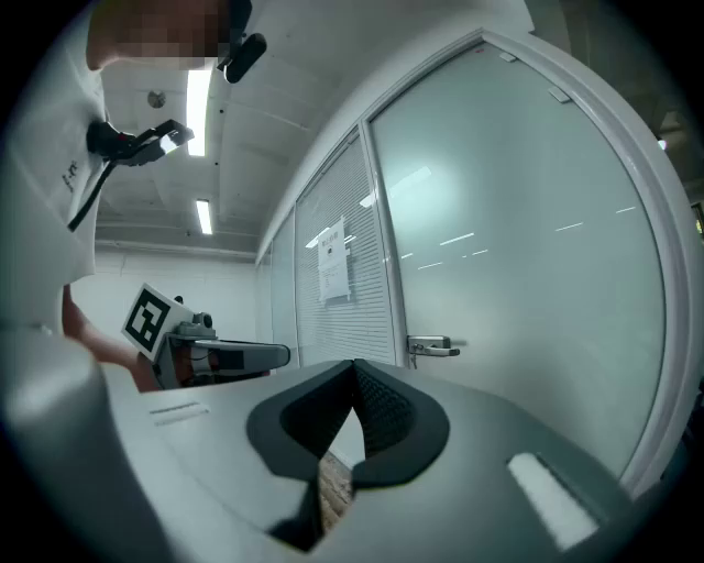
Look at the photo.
1. Need the camera-distance difference: pixel (243, 178) minus pixel (311, 355). No need to be exact.
4 feet
2. Distance between pixel (243, 178) and pixel (219, 313) please
No need to be exact.
10 feet
3. How much more depth does pixel (271, 169) have than pixel (410, 397)? No need to be exact.
7 feet
